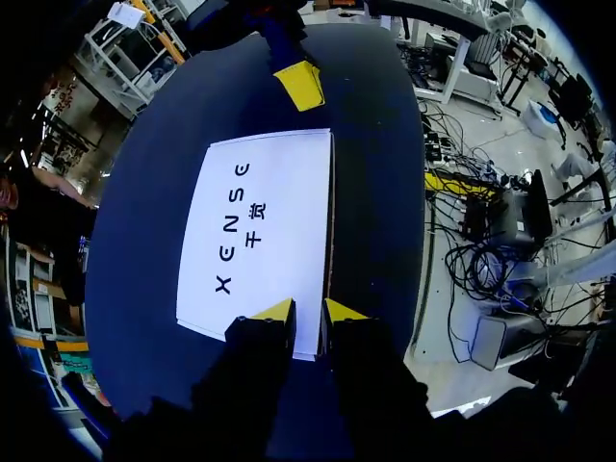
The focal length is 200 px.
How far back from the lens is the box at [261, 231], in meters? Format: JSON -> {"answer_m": 0.158}
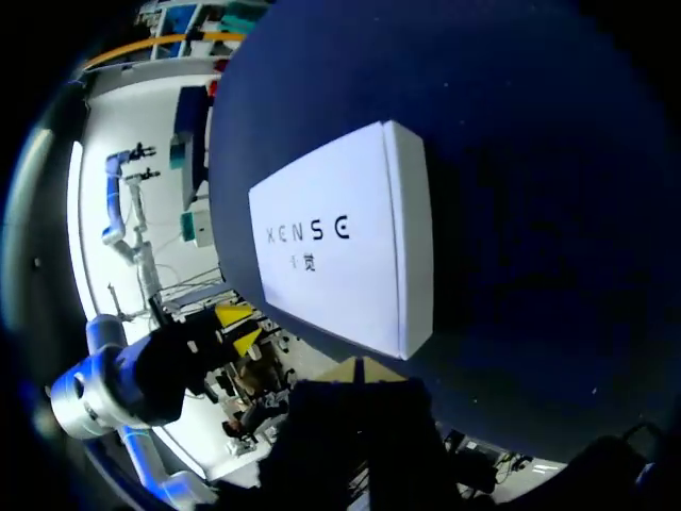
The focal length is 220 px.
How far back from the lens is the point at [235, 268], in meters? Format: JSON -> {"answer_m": 0.488}
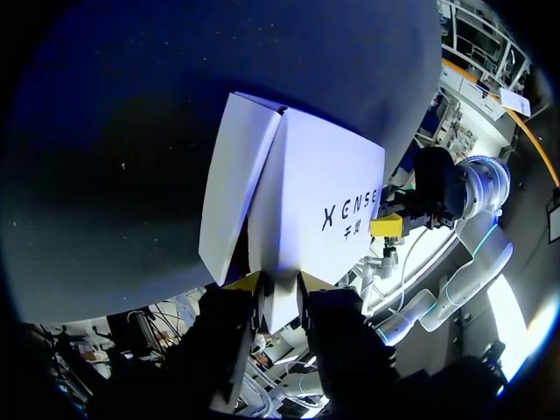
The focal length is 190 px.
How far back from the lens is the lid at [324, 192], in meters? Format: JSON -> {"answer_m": 0.113}
